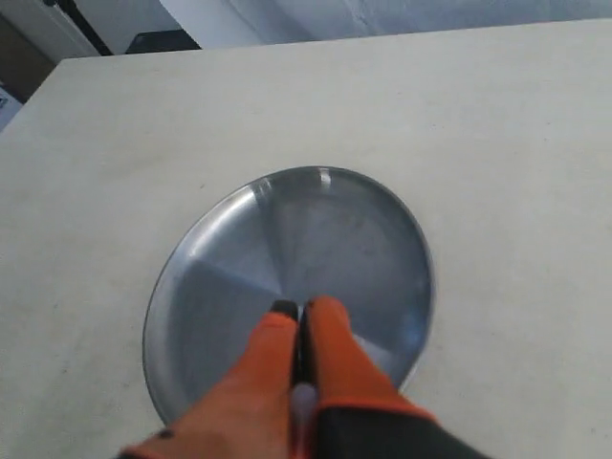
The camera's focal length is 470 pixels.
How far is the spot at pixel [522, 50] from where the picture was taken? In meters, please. 0.469
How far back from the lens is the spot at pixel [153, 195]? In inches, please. 22.6
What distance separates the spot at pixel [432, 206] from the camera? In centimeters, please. 40.9
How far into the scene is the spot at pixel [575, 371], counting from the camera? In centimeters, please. 29.9
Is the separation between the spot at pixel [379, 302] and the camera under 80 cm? yes
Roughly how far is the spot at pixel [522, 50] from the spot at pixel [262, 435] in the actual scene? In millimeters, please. 499
